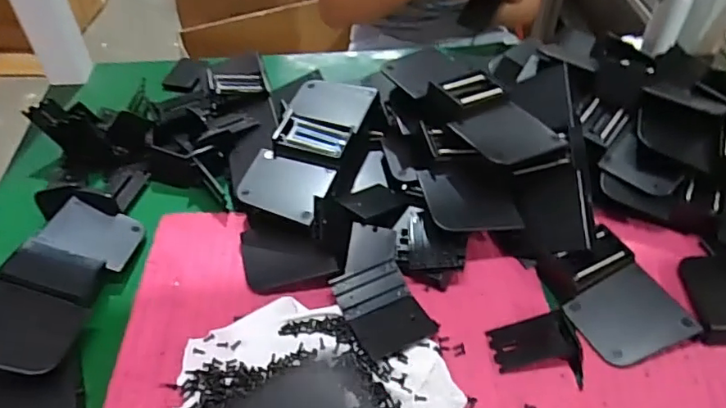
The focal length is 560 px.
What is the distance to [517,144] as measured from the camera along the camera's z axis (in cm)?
43.6

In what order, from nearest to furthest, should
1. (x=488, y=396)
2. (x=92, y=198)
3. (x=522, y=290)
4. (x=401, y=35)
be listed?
(x=488, y=396) < (x=522, y=290) < (x=92, y=198) < (x=401, y=35)

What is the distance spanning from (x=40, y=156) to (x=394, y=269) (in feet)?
1.214

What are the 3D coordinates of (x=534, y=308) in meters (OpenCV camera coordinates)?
(0.129, 0.079, 0.420)

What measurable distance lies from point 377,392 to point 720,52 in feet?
2.031

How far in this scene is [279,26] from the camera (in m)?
1.520

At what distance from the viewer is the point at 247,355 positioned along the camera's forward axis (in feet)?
1.292

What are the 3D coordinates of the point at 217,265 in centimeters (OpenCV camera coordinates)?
(-11.8, 5.0, 45.4)

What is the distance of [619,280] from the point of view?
42.2 centimetres

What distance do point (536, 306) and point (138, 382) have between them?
11.45 inches

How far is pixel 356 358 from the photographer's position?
1.277 feet

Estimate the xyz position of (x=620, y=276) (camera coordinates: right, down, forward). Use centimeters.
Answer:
(19.6, 5.5, 42.4)

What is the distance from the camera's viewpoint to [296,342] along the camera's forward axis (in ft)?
1.312

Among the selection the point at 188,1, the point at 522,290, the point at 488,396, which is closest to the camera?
the point at 488,396

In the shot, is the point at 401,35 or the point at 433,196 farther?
the point at 401,35

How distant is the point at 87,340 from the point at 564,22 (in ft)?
6.887

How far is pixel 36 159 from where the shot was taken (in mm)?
539

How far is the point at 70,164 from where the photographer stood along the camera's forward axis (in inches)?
21.03

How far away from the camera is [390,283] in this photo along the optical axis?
42.7 centimetres

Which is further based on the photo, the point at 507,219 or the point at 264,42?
the point at 264,42

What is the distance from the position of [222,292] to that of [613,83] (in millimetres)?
374

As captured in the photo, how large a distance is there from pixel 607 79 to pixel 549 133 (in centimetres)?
9.7

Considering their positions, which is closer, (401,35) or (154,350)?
(154,350)
